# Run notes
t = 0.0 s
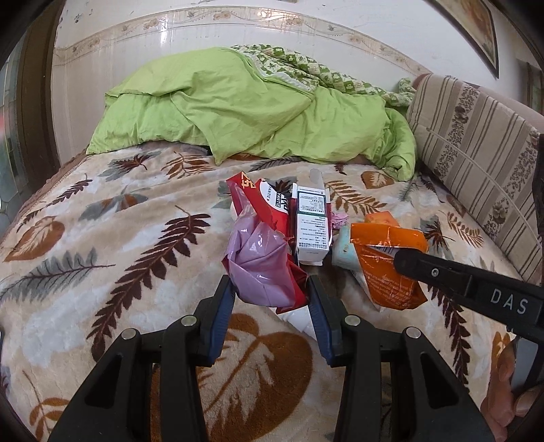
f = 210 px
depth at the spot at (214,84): 42.7 cm
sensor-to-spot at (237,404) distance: 10.9 cm
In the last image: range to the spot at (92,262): 18.4 cm
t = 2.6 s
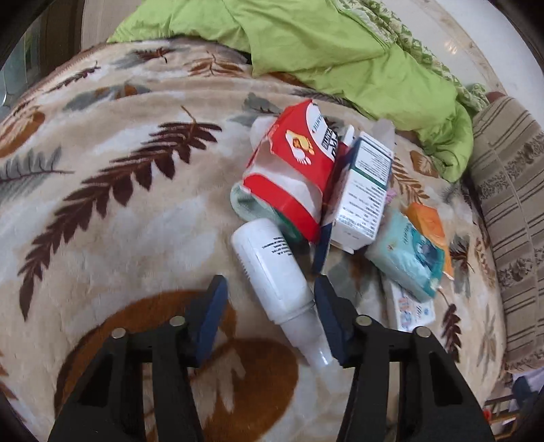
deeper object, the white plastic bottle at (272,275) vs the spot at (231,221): The spot at (231,221)
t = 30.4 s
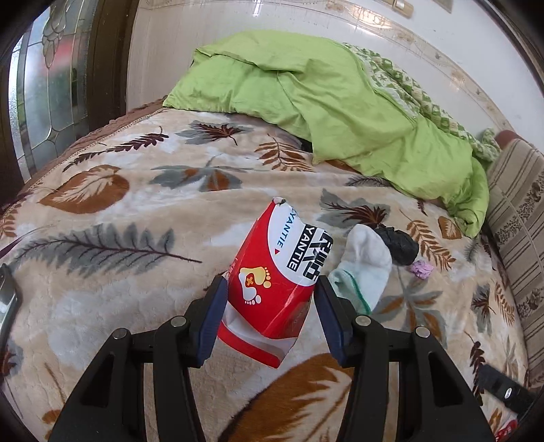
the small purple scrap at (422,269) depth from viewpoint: 24.6 cm
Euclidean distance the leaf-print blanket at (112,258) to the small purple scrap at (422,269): 38.9 cm
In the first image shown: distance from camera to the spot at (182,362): 5.5 cm
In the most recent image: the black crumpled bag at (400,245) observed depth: 24.5 cm
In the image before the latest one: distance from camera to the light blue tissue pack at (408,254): 13.4 cm
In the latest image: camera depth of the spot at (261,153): 39.5 cm
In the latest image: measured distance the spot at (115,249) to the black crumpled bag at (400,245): 34.1 cm
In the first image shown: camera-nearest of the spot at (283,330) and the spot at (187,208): The spot at (283,330)
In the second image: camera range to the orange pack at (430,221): 20.2 cm
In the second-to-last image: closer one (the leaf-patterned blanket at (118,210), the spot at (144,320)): The spot at (144,320)
